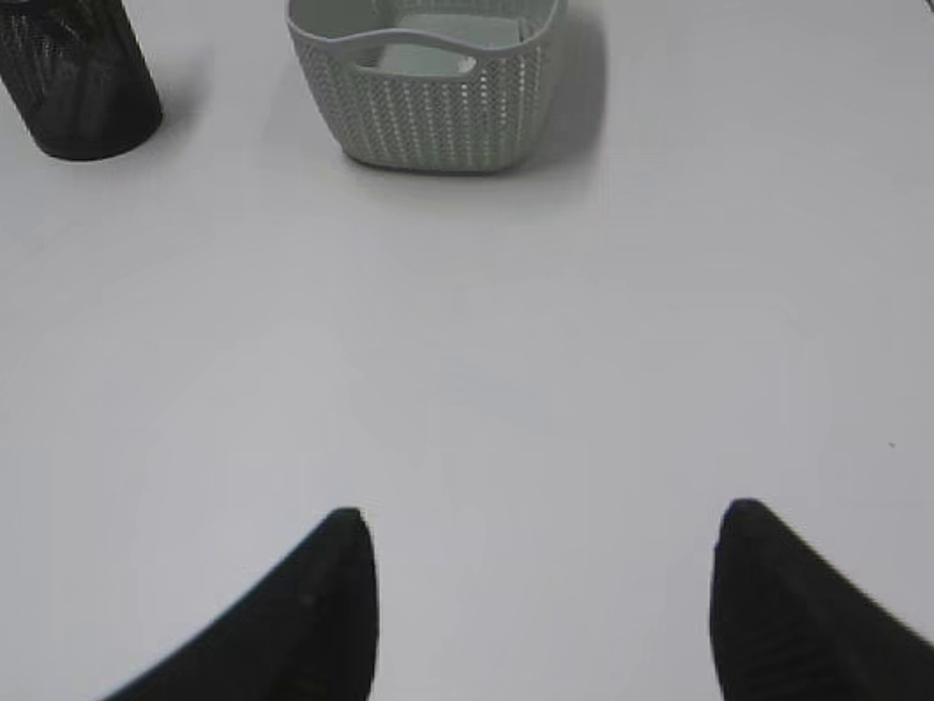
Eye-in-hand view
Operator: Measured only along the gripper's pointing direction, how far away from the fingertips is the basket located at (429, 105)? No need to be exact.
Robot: 39 centimeters
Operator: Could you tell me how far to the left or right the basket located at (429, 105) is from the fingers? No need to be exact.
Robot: 6 centimeters to the left
